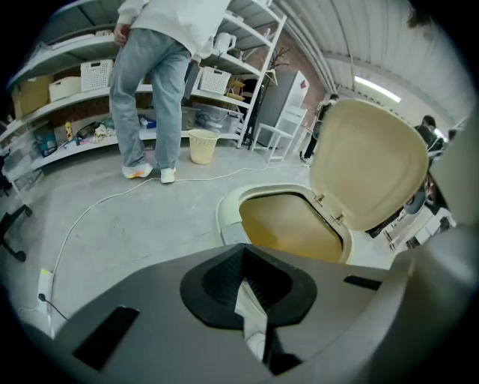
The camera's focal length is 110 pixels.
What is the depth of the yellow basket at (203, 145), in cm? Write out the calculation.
Real size ≈ 22.1 cm
Edges: (189, 147), (215, 147)
Size in pixels = 215 − 189 = 26 px
Distance from the camera = focal length × real size / size in pixels = 110 × 22.1 / 26 = 93.5 cm
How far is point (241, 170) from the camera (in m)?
1.137
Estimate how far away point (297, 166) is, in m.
1.894
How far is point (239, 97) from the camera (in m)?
1.181
